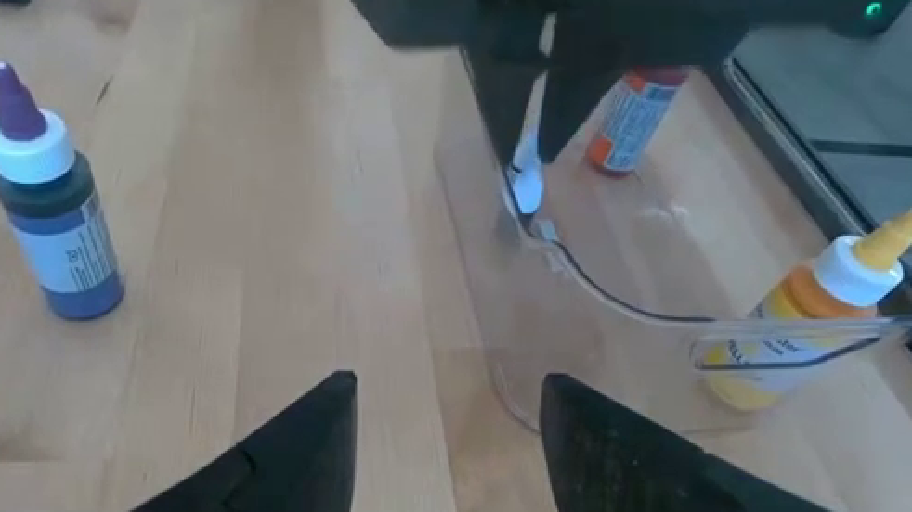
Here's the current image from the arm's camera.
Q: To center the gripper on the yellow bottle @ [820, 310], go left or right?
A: Should be right.
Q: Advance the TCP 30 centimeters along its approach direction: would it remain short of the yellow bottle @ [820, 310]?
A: no
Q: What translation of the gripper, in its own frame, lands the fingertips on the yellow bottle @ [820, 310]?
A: Go 16.7 centimeters right, 3.2 centimeters down and 13.6 centimeters forward.
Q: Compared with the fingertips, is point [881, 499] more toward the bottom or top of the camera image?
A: Point [881, 499] is closer to the bottom edge than the fingertips.
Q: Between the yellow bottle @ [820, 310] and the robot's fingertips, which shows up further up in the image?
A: The yellow bottle @ [820, 310] is further up in the image.
